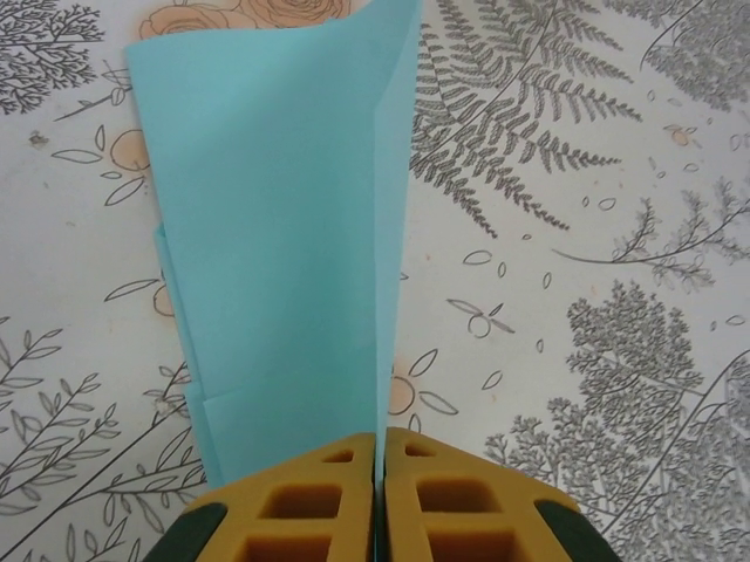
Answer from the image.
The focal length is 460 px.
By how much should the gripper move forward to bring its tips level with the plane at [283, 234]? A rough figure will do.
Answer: 0.04 m
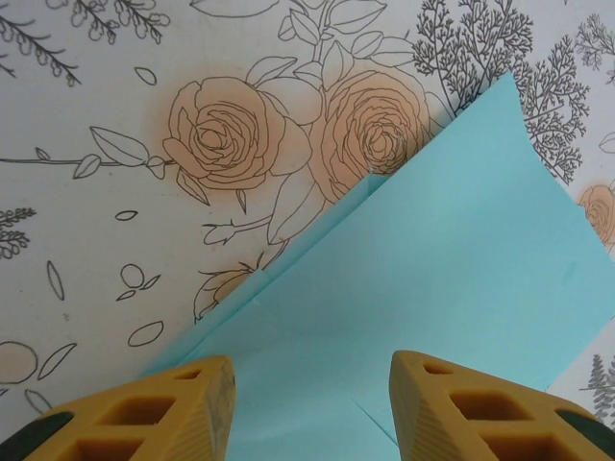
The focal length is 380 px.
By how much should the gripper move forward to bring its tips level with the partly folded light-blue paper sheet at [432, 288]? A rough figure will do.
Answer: 0.03 m
